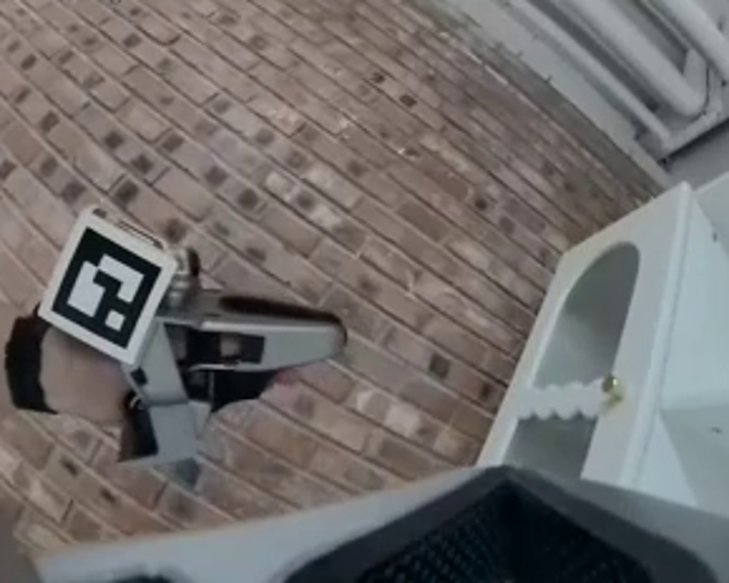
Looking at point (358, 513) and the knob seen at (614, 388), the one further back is the knob seen at (614, 388).
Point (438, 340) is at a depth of 69.7 cm.
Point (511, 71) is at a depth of 93.5 cm.
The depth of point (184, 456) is 26.5 cm.
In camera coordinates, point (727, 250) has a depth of 35.5 cm.
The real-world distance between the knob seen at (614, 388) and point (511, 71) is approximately 97.6 cm.
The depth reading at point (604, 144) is 94.5 cm.
